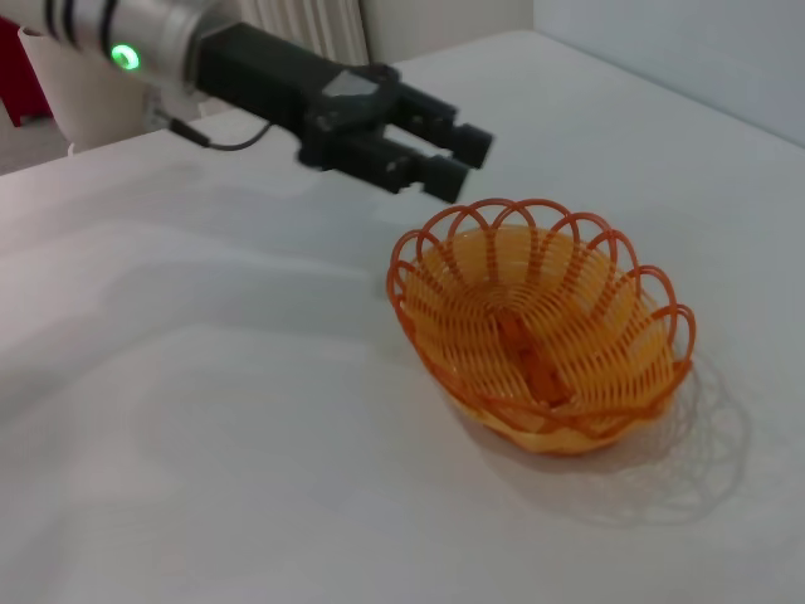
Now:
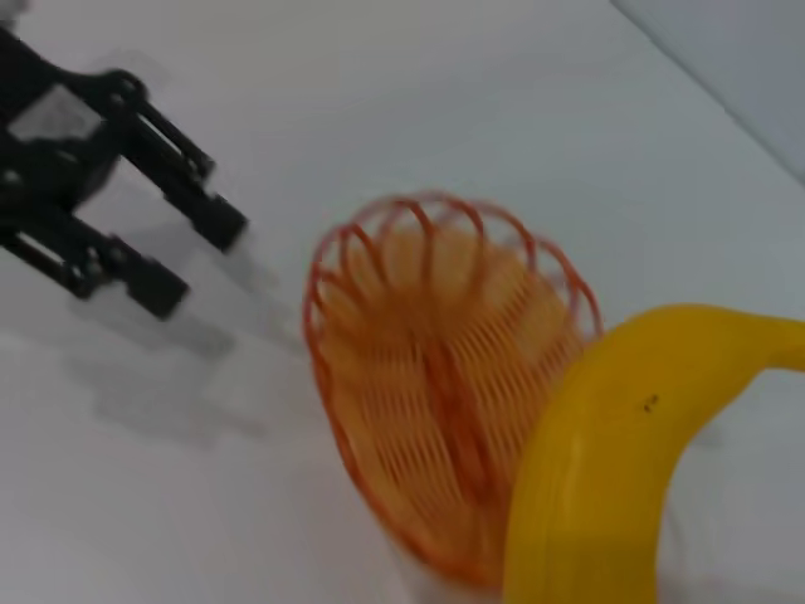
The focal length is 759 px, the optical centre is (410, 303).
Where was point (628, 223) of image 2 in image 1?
[670, 214]
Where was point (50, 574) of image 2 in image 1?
[216, 495]
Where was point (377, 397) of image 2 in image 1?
[461, 351]
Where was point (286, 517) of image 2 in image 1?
[395, 441]
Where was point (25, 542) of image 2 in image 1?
[197, 478]
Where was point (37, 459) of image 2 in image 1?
[203, 428]
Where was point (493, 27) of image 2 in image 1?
[539, 113]
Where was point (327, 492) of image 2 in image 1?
[427, 422]
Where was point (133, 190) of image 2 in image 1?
[264, 261]
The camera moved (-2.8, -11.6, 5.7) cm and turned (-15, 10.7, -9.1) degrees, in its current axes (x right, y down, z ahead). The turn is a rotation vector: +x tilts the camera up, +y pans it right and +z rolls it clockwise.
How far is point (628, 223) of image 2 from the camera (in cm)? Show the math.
Same point in image 1: (670, 214)
Lens distortion: small
With the camera's turn undone = (670, 214) rotated by (15, -10.7, 9.1) degrees = (557, 44)
Shift in y = 44 − 223 = -179 px
Pixels from centre = 44 − 303 = -259 px
Depth = (focal length × move down − pixels from centre × move ahead) / shift = (759 × (-11.6) − (-259) × 5.7) / (-179) = (-8804.4 − (-1476.3)) / (-179) = -7328.1 / (-179) = 40.9 cm
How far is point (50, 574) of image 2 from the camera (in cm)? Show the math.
Same point in image 1: (216, 495)
Lens distortion: small
With the camera's turn undone = (216, 495) rotated by (15, -10.7, 9.1) degrees = (49, 253)
Shift in y = 253 − 574 = -321 px
Pixels from centre = 253 − 303 = -50 px
Depth = (focal length × move down − pixels from centre × move ahead) / shift = (759 × (-11.6) − (-50) × 5.7) / (-321) = (-8804.4 − (-285)) / (-321) = -8519.4 / (-321) = 26.5 cm
